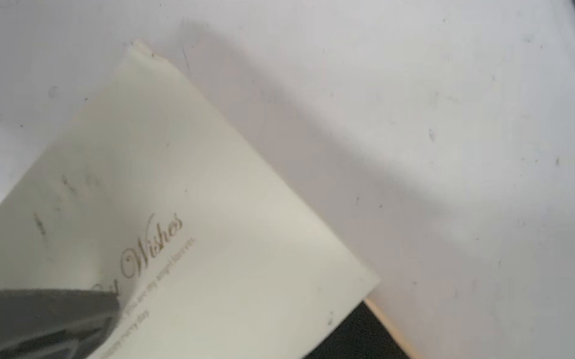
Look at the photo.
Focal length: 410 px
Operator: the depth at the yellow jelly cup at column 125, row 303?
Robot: not found
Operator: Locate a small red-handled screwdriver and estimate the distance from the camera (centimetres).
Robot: not in the image
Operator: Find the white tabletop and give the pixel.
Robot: column 404, row 120
